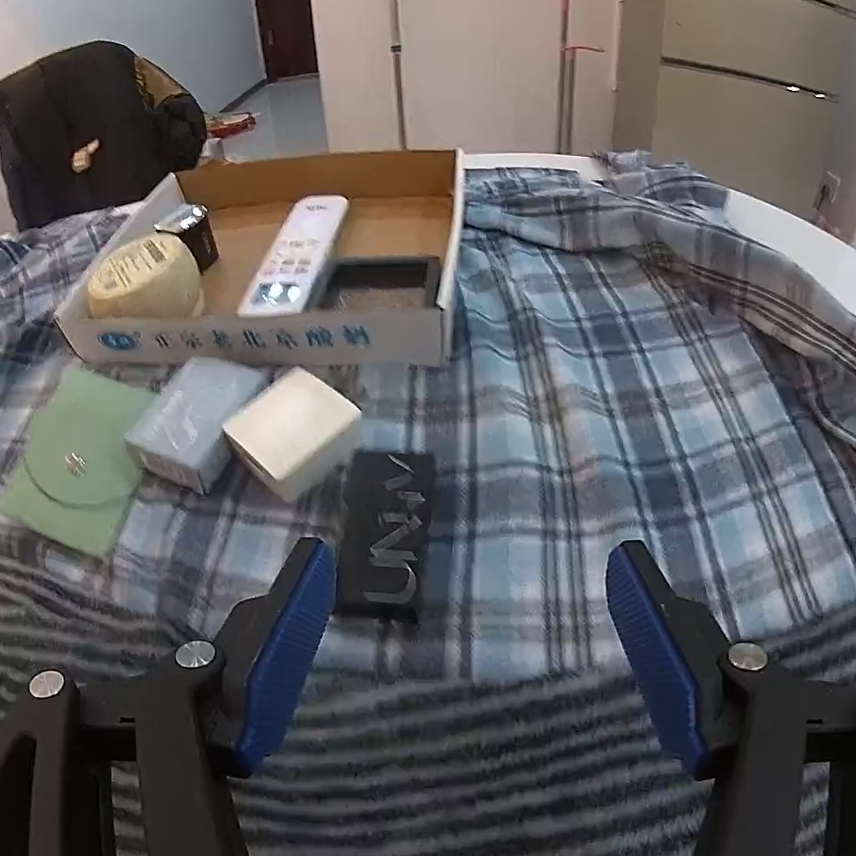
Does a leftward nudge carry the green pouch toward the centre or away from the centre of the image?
away from the centre
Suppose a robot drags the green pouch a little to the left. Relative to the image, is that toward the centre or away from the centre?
away from the centre
